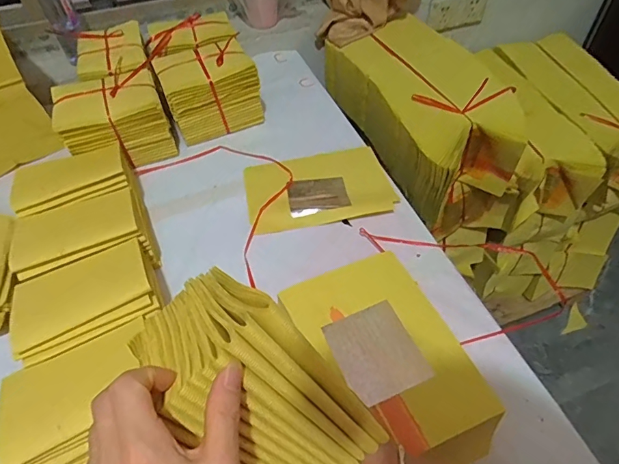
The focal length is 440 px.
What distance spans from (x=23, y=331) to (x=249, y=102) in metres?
0.526

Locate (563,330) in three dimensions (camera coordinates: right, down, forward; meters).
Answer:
(0.906, 0.352, 1.581)

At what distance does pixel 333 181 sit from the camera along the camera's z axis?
0.774 metres

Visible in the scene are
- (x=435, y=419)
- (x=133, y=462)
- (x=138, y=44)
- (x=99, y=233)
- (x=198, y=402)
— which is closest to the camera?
(x=133, y=462)

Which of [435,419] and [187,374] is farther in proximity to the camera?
[435,419]

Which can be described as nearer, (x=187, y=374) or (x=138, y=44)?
(x=187, y=374)

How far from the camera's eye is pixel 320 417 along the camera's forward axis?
316mm

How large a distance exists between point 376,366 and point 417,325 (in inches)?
2.83

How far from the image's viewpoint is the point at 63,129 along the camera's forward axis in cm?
69.8

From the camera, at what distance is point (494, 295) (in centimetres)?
148.5

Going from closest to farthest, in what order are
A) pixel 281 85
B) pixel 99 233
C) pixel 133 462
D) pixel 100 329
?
pixel 133 462, pixel 100 329, pixel 99 233, pixel 281 85

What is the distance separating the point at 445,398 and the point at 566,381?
1.278 metres

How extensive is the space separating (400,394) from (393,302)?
0.109m

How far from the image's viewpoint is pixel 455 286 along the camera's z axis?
2.082 feet

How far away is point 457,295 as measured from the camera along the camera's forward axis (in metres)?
0.622

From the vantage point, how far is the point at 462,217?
1.034 metres

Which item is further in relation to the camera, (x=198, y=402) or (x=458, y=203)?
(x=458, y=203)

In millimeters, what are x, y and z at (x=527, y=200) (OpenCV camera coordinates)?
(503, -72, 1024)

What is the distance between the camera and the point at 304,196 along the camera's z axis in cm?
74.7

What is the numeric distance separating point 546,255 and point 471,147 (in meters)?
0.701

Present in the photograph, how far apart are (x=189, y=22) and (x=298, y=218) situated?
48.7 centimetres

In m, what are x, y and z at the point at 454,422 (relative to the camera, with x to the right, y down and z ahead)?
(0.143, 0.189, 0.440)

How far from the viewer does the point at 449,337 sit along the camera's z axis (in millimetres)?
498
